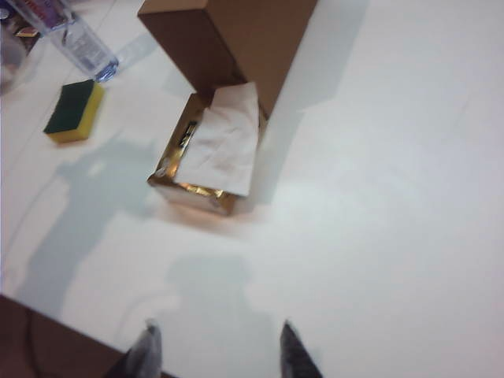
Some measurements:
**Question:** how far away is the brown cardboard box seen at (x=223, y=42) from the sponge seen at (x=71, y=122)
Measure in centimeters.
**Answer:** 34.8 centimeters

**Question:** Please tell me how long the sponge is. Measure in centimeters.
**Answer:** 11.5 centimeters

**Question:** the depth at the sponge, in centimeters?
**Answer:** 58.9 centimeters

